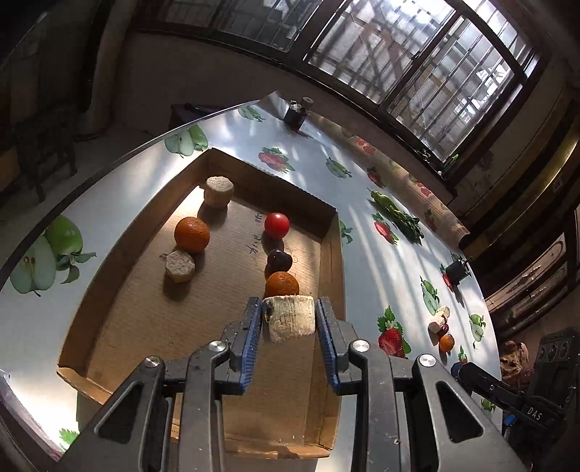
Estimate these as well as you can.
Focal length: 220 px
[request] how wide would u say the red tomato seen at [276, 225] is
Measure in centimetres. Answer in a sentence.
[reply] The red tomato seen at [276, 225] is roughly 2.8 centimeters across.
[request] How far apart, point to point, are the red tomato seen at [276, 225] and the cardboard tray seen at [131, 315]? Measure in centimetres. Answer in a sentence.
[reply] The direct distance between the red tomato seen at [276, 225] and the cardboard tray seen at [131, 315] works out to 17.5 centimeters.
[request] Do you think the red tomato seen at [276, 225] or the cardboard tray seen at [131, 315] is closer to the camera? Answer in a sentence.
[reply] Between the red tomato seen at [276, 225] and the cardboard tray seen at [131, 315], the one closer to the camera is the cardboard tray.
